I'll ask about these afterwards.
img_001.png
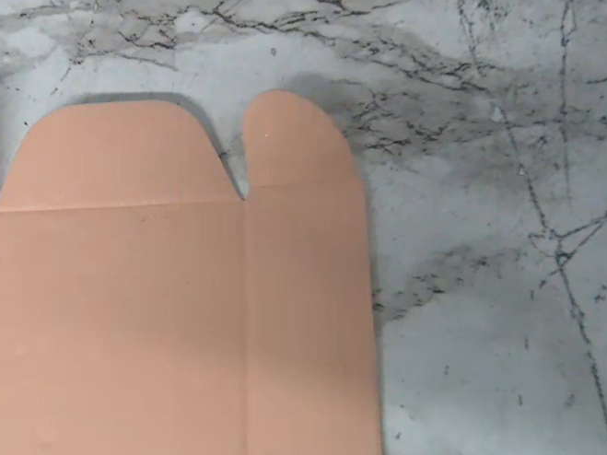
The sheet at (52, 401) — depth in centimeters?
~20.7 centimeters
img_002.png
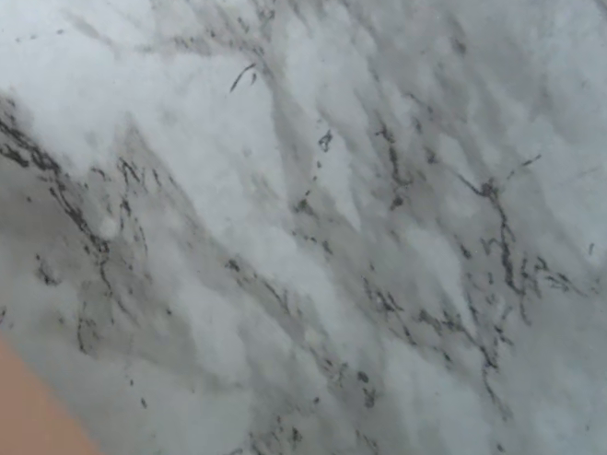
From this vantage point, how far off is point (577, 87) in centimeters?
~20.0 centimeters
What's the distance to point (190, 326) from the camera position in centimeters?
~13.5 centimeters
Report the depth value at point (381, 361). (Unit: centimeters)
~16.0 centimeters
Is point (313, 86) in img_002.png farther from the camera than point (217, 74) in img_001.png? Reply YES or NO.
NO
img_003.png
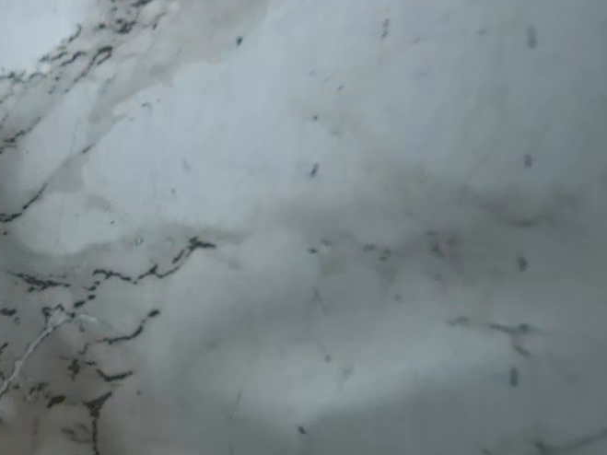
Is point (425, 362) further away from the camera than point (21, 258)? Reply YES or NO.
NO
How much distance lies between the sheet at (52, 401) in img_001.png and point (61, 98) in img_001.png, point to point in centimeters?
~11.6 centimeters
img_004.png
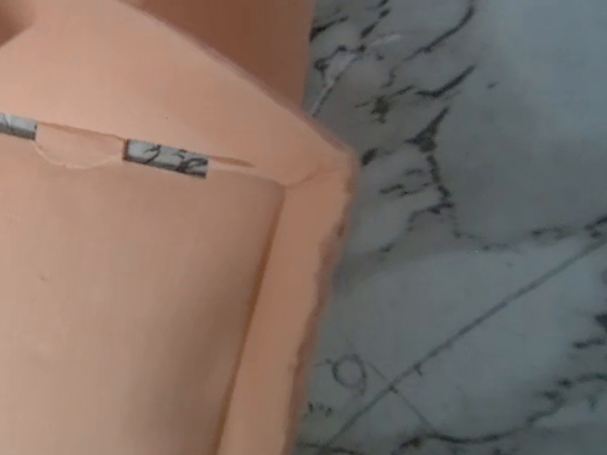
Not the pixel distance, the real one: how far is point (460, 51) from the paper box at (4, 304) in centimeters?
~9.8 centimeters
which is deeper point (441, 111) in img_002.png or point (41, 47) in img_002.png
point (441, 111) in img_002.png
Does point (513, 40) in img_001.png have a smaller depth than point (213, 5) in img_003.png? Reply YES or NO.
NO
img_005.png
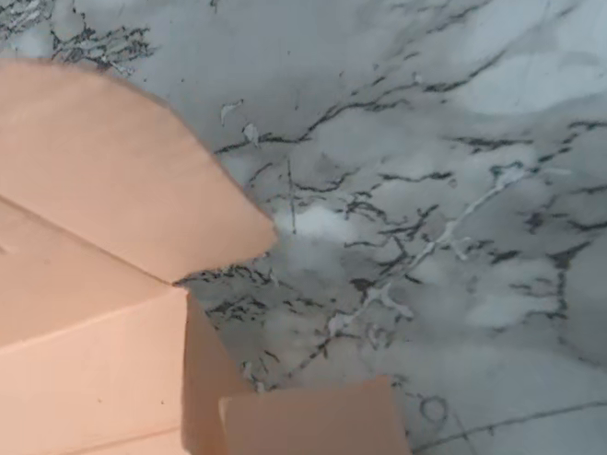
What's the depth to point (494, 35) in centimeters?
~16.0 centimeters
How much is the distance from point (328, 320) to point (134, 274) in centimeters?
~5.3 centimeters
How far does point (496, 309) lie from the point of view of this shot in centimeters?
~14.9 centimeters
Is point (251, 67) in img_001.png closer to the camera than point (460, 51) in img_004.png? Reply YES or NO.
NO
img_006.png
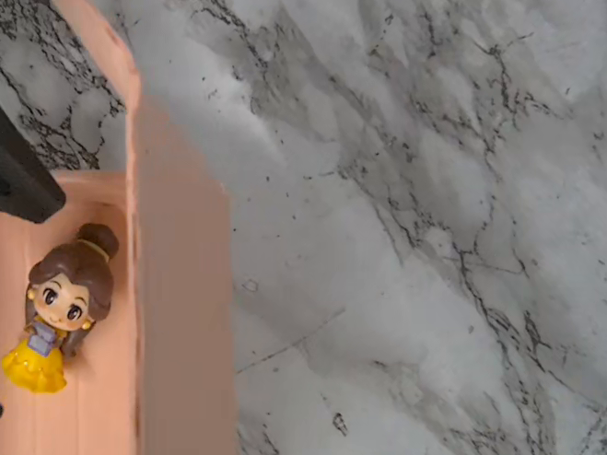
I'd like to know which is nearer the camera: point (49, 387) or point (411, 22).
point (49, 387)
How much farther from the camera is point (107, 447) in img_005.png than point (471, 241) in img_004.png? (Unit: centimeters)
6.7 centimeters
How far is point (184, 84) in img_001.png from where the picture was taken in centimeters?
~24.0 centimeters
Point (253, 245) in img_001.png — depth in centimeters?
~21.9 centimeters
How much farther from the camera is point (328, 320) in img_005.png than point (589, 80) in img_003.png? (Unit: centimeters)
6.7 centimeters
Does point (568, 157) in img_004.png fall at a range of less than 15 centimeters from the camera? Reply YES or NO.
YES
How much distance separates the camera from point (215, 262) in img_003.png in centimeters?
~11.5 centimeters
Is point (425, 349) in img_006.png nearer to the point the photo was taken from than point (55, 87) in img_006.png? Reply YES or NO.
NO
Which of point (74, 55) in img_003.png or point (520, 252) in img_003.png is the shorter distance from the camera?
point (520, 252) in img_003.png
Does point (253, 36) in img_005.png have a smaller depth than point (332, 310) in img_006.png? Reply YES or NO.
YES
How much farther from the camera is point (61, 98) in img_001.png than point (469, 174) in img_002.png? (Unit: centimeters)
6.6 centimeters
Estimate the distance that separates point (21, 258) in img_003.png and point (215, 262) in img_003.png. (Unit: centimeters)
~4.9 centimeters
